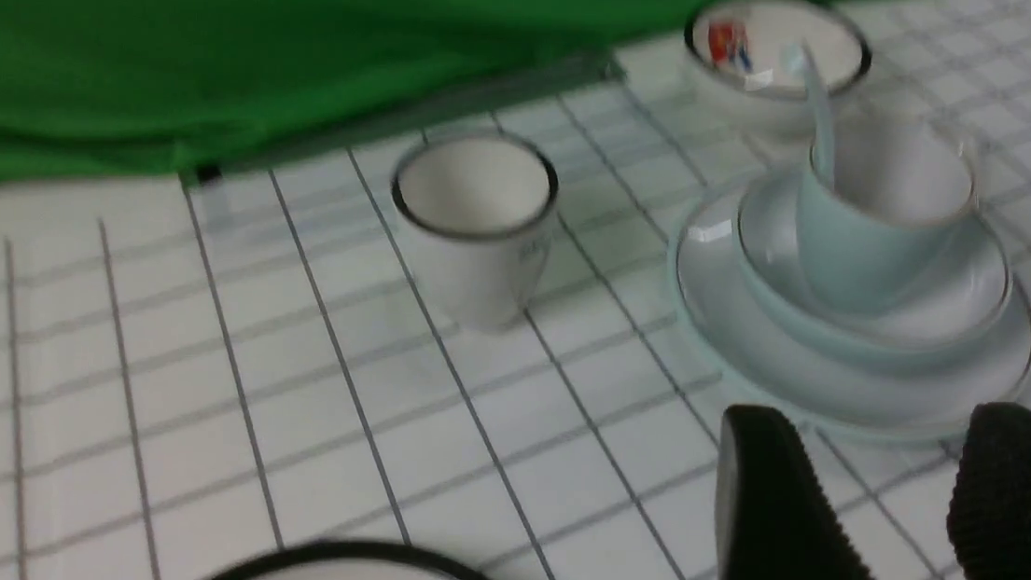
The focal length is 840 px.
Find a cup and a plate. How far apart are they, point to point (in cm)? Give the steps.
Cup: at (474, 186), depth ≈ 42.5 cm
Plate: at (893, 406), depth ≈ 39.9 cm
Difference in the image plane ≈ 22.6 cm
Depth difference = 42.5 - 39.9 = 2.6 cm
Total distance = √(difference in the image plane² + depth difference²) = √(22.6² + 2.6²) = 22.7 cm
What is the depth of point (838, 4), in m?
0.71
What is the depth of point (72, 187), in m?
0.51
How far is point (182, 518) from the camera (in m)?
0.36
